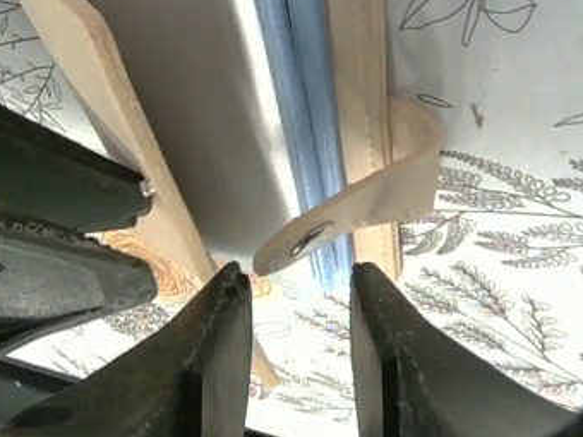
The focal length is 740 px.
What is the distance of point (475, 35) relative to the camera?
0.14m

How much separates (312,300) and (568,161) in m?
0.10

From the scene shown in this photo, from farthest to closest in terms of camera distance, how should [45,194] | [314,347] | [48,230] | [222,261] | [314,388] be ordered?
[314,388] → [314,347] → [222,261] → [45,194] → [48,230]

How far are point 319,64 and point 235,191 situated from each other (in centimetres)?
5.0

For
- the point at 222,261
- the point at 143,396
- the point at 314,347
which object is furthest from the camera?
the point at 314,347

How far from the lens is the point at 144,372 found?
92 mm

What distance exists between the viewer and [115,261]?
165 millimetres

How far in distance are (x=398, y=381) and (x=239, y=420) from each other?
4.5 cm

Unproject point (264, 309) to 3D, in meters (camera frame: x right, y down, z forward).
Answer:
(-0.009, 0.030, 0.249)

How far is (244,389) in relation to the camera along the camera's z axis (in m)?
0.14

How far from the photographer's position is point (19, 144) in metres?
0.17

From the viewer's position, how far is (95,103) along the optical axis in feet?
0.55

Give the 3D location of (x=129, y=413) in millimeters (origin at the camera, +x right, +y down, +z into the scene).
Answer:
(-17, 20, 78)

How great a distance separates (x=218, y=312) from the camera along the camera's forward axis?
11.6 cm

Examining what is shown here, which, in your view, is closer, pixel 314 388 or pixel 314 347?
pixel 314 347

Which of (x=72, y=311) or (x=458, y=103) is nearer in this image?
(x=458, y=103)

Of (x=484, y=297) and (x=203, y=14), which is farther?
(x=484, y=297)

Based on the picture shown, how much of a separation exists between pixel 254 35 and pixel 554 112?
0.06 metres

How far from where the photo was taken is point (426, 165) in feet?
0.48

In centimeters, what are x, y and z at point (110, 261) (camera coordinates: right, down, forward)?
(-4.0, 0.9, 16.4)

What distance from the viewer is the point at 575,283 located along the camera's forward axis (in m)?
0.17

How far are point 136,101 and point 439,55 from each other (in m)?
0.07

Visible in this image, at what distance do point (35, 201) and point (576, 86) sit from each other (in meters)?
0.13
